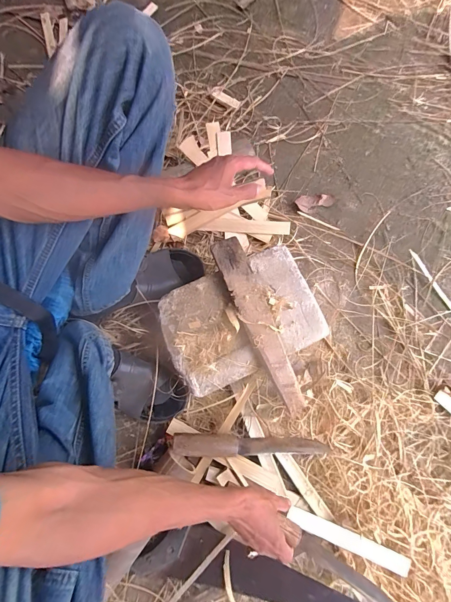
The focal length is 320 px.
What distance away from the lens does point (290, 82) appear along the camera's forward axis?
2.628 feet

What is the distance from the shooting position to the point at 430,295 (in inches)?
27.46

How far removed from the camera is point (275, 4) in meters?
0.857

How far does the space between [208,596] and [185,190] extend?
0.669 metres

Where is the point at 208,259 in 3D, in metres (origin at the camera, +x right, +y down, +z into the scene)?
(-0.038, -0.091, 0.693)

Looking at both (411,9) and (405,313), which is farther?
(411,9)

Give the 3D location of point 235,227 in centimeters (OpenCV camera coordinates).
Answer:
(2.1, -16.0, 68.9)

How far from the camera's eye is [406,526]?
56.7cm

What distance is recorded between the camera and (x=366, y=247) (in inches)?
28.04

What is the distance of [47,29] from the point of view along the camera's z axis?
789 mm

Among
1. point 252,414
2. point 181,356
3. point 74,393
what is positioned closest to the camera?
point 74,393

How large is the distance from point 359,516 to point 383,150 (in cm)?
79.6

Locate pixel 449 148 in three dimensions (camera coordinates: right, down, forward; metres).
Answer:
(0.547, -0.373, 0.771)

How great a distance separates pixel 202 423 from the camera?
2.052 ft

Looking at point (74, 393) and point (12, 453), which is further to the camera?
point (74, 393)

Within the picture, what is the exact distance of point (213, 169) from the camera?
0.432 m

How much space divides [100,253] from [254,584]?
0.606m

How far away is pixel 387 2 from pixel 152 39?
0.886 meters

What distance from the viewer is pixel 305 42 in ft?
2.697

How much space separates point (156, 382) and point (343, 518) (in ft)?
1.389

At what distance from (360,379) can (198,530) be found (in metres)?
0.420

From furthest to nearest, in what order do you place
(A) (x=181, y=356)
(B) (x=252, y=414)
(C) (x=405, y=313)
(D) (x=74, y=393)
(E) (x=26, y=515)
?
(C) (x=405, y=313)
(B) (x=252, y=414)
(A) (x=181, y=356)
(D) (x=74, y=393)
(E) (x=26, y=515)

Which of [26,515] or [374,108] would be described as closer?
[26,515]
